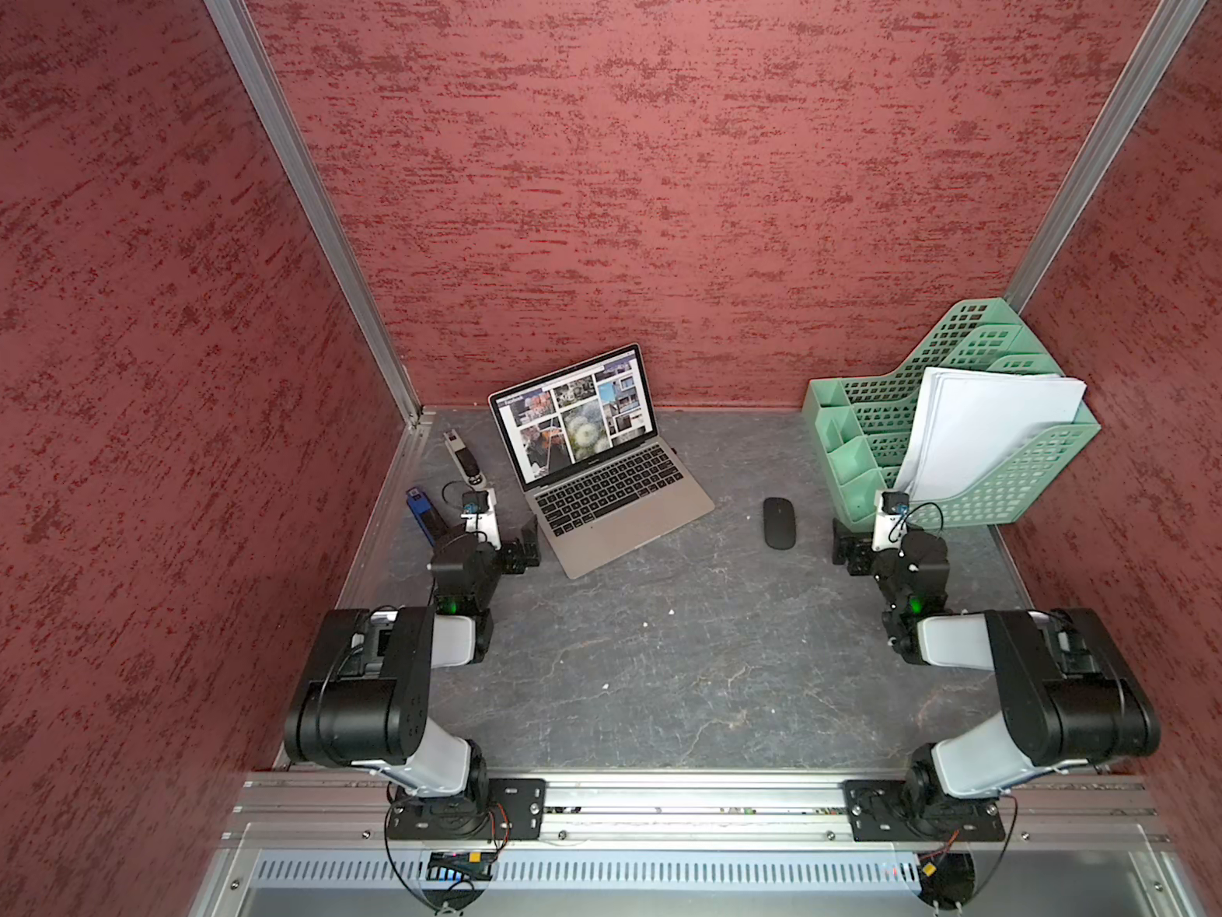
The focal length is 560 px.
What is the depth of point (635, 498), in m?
1.079
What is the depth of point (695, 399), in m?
1.255
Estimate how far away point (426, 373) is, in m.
1.203
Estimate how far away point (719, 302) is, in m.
1.056
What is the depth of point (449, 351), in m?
1.147
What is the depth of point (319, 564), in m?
0.942
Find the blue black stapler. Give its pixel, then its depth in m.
(424, 513), 1.016 m
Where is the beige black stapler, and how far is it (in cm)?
(468, 470), 106.4 cm
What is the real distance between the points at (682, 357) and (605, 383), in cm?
19.0
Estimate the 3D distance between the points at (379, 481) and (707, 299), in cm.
75.9
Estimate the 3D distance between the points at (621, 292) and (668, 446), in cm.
31.7
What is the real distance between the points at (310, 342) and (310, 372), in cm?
4.8
